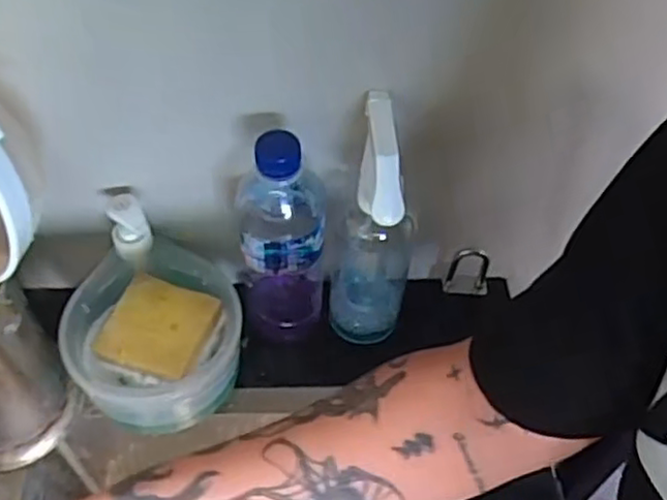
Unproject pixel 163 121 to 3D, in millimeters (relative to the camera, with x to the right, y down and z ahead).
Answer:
(-129, -98, 521)

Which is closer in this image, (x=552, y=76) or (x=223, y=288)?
(x=552, y=76)

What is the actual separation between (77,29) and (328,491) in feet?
1.039

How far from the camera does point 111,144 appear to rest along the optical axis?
1.774 feet

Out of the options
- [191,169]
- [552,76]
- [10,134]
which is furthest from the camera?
[191,169]

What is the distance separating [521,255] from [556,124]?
15.9 cm

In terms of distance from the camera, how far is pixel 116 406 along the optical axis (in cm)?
51.9

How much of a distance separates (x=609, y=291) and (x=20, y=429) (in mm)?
442

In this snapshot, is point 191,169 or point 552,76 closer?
point 552,76

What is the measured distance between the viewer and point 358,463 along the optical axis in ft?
1.278

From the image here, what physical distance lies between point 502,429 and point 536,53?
254 millimetres

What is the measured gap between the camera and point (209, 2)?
1.290 ft

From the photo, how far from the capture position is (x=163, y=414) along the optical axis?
0.535m

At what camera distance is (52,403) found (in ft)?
1.824

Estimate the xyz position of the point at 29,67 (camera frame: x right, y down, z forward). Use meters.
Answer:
(-0.208, -0.125, 0.463)

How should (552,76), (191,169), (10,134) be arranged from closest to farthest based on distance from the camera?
(10,134) < (552,76) < (191,169)

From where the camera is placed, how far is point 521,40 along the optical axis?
470mm

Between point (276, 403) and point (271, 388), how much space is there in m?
0.013

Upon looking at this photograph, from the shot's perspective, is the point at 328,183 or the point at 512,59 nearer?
the point at 512,59

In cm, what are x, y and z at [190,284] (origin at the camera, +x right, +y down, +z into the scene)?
(-12.0, 2.9, 57.7)

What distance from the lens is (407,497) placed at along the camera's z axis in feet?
1.318

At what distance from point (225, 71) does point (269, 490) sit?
27.4cm

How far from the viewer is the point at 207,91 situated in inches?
19.45
